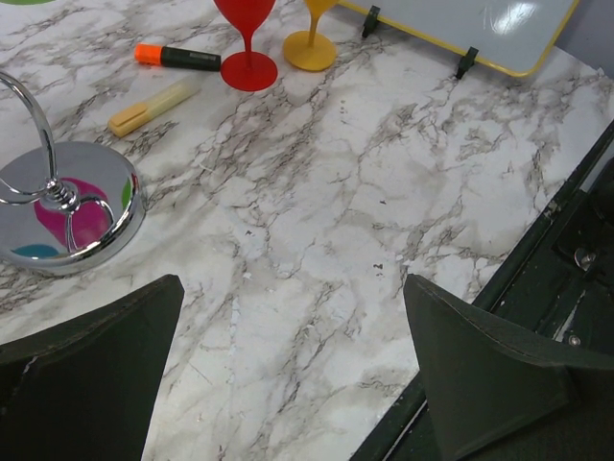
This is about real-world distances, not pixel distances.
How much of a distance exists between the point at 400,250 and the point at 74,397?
1.152 ft

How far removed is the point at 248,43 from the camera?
45.4cm

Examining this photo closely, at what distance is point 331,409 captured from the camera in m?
0.320

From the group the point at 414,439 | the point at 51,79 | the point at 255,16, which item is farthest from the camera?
the point at 51,79

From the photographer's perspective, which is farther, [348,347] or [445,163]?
[445,163]

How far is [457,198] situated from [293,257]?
20.9cm

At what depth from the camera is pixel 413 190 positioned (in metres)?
0.436

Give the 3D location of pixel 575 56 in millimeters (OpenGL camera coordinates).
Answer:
(455, 307, -638)

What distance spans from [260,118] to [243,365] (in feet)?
0.948

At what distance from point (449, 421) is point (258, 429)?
0.245 m

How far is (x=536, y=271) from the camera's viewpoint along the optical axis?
407 millimetres

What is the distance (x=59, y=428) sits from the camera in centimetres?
7.6

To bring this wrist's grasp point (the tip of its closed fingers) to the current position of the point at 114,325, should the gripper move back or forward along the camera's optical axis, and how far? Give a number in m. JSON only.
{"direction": "back", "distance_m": 0.052}

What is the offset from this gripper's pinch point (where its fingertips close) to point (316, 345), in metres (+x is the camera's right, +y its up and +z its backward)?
(0.012, -0.082, -0.195)

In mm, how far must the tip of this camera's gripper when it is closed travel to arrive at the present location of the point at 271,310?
213

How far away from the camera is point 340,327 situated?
0.354m

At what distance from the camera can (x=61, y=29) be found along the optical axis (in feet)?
1.619

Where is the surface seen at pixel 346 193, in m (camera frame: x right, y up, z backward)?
(0.041, 0.047, -0.424)

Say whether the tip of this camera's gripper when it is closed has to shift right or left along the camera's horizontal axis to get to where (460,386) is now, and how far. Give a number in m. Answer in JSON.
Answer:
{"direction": "right", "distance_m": 0.045}

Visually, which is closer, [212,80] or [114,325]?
[114,325]

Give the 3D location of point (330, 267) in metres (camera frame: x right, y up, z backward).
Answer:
(0.021, -0.033, -0.381)

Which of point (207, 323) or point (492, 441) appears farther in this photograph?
point (207, 323)

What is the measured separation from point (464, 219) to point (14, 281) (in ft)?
1.502

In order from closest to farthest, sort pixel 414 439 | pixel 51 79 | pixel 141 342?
pixel 141 342
pixel 414 439
pixel 51 79

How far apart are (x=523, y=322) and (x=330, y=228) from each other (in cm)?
21.9

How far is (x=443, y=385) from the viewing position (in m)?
0.107

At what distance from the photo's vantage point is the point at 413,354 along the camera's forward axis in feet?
1.148
